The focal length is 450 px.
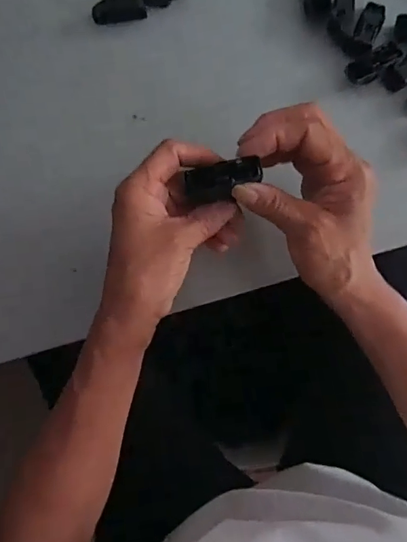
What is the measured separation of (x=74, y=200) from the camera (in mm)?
376

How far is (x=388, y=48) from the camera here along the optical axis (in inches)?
13.85

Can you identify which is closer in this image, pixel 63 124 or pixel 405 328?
pixel 405 328

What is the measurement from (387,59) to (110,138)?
9.21 inches

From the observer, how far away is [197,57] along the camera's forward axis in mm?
372

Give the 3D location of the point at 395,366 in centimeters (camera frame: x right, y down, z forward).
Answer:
(13.2, 6.5, 32.7)

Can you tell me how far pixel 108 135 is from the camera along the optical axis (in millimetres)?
376

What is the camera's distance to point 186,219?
28.7 cm

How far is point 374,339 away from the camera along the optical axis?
12.49 inches

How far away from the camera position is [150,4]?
1.214 feet

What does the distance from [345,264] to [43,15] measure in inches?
12.96

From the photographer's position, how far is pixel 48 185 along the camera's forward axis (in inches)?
14.62

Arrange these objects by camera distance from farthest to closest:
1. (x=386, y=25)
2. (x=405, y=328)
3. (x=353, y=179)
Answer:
(x=386, y=25) → (x=405, y=328) → (x=353, y=179)

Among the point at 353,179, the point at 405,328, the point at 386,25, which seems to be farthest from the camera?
the point at 386,25

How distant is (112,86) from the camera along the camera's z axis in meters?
0.374

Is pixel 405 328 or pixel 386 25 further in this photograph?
pixel 386 25

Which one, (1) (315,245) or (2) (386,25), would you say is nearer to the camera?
(1) (315,245)

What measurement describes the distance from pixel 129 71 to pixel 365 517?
14.34 inches

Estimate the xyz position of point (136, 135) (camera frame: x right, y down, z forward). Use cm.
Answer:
(-5.9, -11.8, 37.8)

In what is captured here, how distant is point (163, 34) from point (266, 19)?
0.292 feet

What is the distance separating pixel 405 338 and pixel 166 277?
0.163 m

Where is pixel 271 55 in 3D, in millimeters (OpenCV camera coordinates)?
(56, -180, 363)

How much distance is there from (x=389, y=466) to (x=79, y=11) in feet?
1.930
